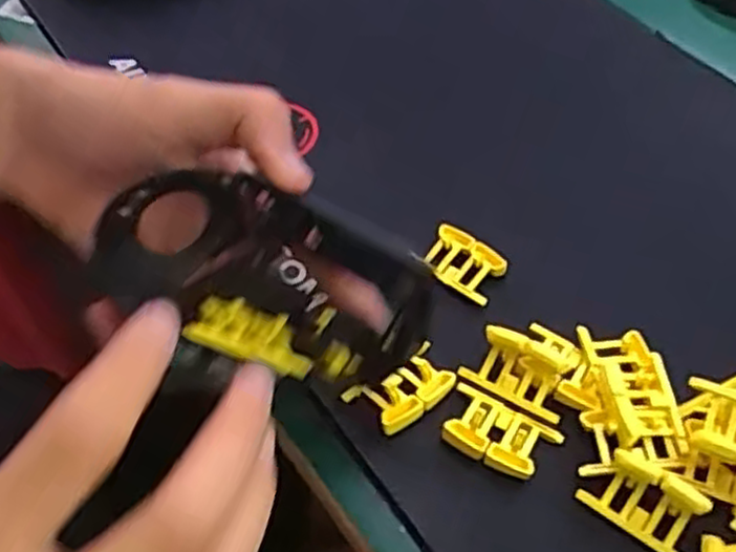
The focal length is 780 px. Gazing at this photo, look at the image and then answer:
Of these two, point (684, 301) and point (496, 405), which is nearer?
point (496, 405)

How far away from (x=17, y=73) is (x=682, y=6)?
1.401 feet

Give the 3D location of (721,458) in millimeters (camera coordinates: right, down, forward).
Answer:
(128, 66, 283)

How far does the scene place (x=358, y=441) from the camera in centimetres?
30.8

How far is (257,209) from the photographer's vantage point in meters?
0.277

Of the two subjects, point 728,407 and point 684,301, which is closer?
point 728,407

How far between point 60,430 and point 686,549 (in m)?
0.213

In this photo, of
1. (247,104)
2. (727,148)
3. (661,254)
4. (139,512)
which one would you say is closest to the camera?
(139,512)

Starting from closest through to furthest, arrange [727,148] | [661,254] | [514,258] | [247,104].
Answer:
[247,104], [727,148], [661,254], [514,258]

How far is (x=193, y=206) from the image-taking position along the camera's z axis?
27.1 cm

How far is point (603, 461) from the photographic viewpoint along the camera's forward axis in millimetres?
294

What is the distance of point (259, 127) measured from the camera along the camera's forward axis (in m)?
0.249

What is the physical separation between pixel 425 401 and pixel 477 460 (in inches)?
1.18

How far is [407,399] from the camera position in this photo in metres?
0.308

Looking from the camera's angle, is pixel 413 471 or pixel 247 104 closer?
pixel 247 104

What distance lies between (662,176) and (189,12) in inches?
12.79

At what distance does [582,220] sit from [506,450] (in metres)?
0.302

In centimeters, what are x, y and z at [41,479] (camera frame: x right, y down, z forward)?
(-8.2, 5.1, 19.5)

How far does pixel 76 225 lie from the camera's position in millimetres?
301

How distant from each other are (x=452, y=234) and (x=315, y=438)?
0.114m

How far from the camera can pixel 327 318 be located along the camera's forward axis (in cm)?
29.1

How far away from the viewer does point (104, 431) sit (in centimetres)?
19.6

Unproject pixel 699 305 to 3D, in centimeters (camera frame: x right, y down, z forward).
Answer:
(22.8, 2.0, 53.6)
